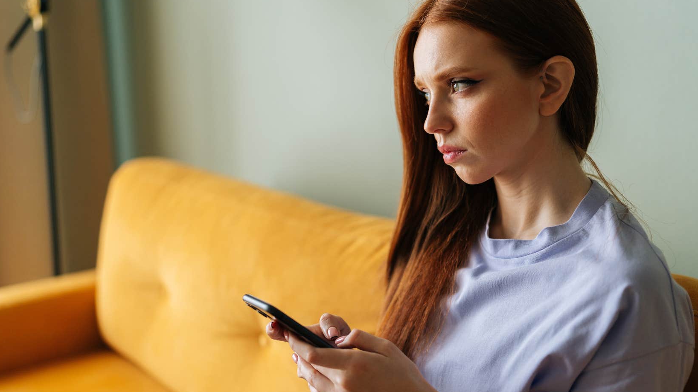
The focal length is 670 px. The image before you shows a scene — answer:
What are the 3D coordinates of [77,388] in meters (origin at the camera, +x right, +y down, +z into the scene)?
(-0.66, 0.47, 1.60)

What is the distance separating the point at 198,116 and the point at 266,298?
1.06 metres

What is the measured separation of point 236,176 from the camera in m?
2.08

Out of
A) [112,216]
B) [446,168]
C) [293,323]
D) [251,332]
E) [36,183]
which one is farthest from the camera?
[36,183]

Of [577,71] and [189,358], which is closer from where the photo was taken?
[577,71]

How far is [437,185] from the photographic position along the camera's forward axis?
104 cm

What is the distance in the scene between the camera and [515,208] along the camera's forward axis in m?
0.92

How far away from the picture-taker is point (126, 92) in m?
2.52

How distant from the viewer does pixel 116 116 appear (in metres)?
2.58

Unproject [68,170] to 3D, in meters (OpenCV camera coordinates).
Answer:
(-1.02, -0.09, 2.41)

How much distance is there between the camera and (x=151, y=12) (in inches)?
91.2

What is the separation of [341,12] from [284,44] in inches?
9.6

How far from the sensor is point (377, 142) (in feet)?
5.13

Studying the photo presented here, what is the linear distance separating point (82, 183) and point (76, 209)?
0.34ft

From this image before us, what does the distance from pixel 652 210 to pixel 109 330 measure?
1379 millimetres

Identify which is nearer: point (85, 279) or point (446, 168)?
point (446, 168)

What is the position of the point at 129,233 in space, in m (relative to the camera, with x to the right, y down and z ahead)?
(-0.58, 0.10, 1.75)

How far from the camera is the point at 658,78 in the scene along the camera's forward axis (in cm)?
105

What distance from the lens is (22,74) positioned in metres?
2.27

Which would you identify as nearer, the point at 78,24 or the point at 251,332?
the point at 251,332

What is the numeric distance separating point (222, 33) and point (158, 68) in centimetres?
44

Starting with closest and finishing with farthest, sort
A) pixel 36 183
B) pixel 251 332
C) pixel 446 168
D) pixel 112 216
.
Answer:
pixel 446 168 → pixel 251 332 → pixel 112 216 → pixel 36 183

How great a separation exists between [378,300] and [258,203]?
45 centimetres
